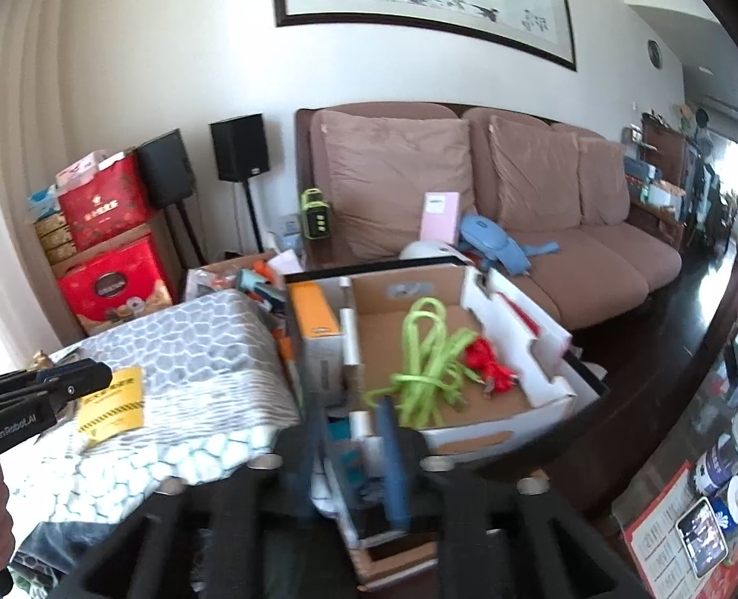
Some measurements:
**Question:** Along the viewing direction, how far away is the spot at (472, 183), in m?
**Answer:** I'd say 1.091 m.

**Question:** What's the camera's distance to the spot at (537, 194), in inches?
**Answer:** Approximately 45.4 in.

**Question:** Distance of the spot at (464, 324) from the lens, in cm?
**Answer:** It's roughly 40.9 cm from the lens.

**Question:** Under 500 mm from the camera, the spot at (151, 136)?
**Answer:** Nope.

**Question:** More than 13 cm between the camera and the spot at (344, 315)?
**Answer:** Yep.

